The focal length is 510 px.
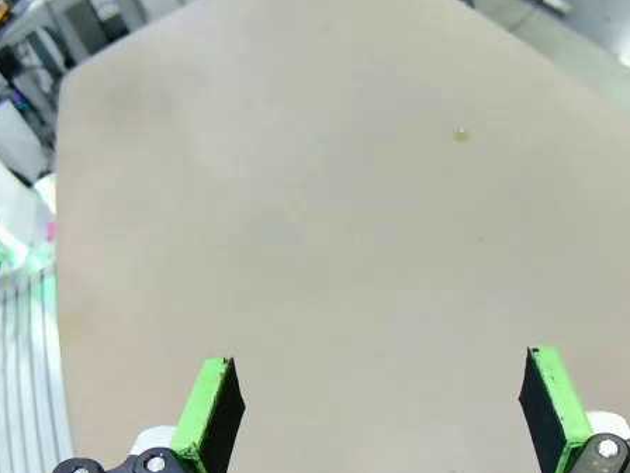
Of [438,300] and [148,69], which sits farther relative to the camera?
[148,69]

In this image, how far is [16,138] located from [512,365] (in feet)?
8.14

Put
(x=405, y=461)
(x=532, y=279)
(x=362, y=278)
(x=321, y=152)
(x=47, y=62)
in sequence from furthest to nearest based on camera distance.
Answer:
(x=47, y=62) > (x=321, y=152) > (x=362, y=278) > (x=532, y=279) > (x=405, y=461)

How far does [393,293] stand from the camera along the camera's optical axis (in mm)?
397

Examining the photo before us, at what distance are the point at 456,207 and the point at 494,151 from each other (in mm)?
75

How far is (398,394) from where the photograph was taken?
347 millimetres

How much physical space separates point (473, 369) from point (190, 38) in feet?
2.21

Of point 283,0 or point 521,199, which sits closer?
point 521,199

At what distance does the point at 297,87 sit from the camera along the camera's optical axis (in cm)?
59.5

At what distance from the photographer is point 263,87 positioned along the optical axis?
61.4 cm

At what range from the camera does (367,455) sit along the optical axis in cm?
32.6

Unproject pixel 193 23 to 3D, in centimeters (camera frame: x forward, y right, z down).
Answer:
(80.4, -21.0, -35.9)

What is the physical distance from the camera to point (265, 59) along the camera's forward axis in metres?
0.66

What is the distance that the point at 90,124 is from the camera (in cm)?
70.3

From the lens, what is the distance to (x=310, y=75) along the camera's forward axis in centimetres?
60.3

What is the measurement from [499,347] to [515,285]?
53 millimetres

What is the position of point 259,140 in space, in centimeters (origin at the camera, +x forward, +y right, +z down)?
(55.5, -6.2, -10.5)

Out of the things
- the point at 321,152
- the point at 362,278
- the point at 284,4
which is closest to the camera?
the point at 362,278

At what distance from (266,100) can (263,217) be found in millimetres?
183

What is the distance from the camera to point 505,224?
403 mm

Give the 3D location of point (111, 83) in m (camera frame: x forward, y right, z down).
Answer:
(0.762, -0.332, -0.245)

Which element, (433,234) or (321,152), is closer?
(433,234)

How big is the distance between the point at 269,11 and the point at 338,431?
2.094 ft
